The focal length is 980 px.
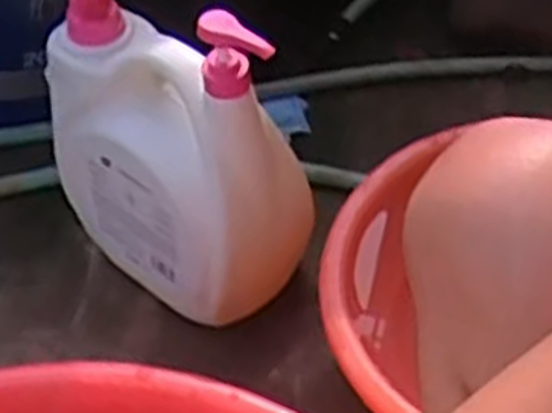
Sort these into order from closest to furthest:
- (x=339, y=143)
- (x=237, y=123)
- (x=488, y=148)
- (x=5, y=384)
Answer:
1. (x=488, y=148)
2. (x=5, y=384)
3. (x=237, y=123)
4. (x=339, y=143)

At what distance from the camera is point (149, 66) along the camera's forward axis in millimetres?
803

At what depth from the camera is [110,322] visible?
943 millimetres

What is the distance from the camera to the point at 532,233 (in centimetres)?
34.8

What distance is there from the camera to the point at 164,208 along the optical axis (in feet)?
2.737

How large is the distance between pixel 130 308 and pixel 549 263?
64.8cm

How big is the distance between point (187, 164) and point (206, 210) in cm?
4.0

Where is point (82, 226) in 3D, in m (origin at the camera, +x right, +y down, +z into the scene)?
(-0.189, 0.020, 0.993)

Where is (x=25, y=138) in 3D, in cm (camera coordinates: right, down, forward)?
(-25.8, -7.0, 104.8)

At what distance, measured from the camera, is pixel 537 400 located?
291 mm

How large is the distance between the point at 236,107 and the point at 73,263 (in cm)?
31.4

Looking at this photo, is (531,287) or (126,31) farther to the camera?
(126,31)

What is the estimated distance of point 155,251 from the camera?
885mm

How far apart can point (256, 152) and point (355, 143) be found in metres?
0.333

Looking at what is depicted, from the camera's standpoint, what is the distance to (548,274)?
1.145 feet

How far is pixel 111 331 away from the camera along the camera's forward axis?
936 millimetres

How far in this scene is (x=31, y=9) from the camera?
38.96 inches

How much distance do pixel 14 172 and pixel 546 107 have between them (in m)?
0.565

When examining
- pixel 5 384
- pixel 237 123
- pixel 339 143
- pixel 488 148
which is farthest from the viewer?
pixel 339 143

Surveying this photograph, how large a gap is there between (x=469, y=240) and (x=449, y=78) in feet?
2.407

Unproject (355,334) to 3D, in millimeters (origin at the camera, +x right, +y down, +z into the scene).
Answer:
(61, 100, 759)

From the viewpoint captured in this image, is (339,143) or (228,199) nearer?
(228,199)

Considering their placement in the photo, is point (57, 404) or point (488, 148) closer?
point (488, 148)
